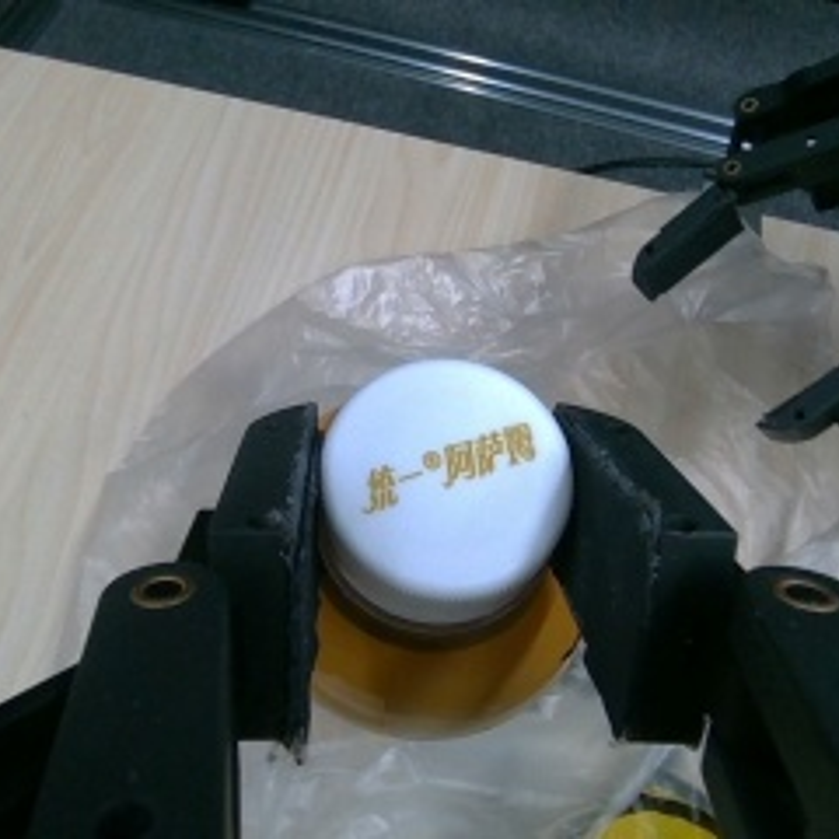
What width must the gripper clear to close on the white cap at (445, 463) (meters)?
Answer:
0.030m, roughly.
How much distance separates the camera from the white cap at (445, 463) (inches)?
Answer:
Estimated at 3.6in.
